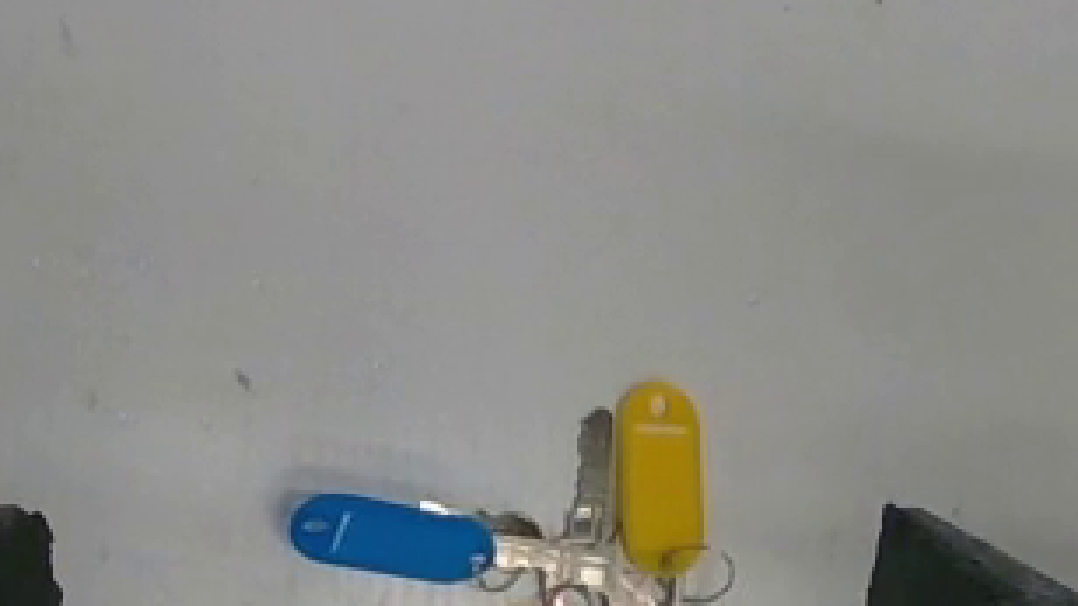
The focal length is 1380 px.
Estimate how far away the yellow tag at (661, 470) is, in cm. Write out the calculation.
True size ≈ 4.8 cm
Edges: (661, 383), (661, 572)
Apparent size = 572 − 383 = 189 px
Distance = focal length × true size ÷ apparent size = 1380 × 4.8 ÷ 189 = 35.0 cm
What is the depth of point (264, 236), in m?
0.328
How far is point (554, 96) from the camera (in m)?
0.354
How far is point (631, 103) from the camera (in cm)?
36.0
